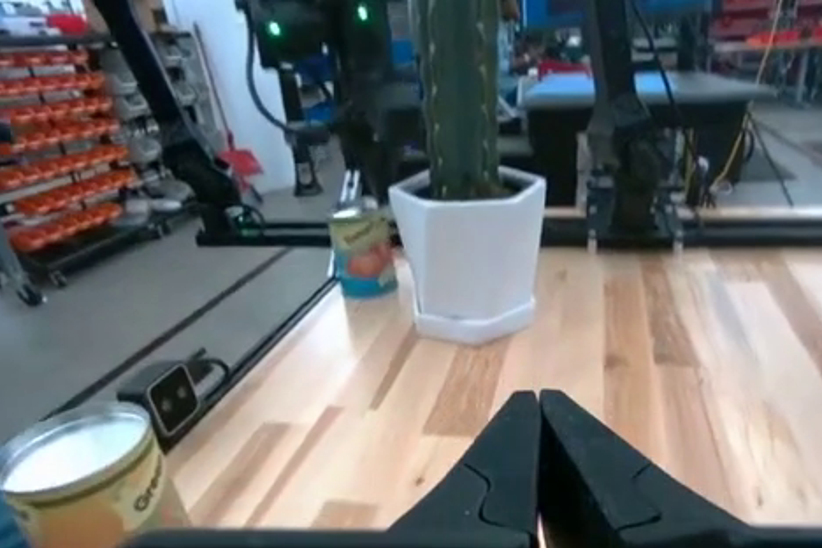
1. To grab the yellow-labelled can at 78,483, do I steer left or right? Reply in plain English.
To grasp the yellow-labelled can at 78,483, the jaws have to slide left.
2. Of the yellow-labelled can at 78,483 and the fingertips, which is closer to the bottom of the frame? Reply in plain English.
The yellow-labelled can at 78,483 is nearer the bottom of the frame than the fingertips.
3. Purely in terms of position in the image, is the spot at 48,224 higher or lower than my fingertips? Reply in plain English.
The spot at 48,224 is higher in the image.
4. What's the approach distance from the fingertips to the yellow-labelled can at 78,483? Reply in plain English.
The axial distance from the jaws to the yellow-labelled can at 78,483 is 4.6 inches.
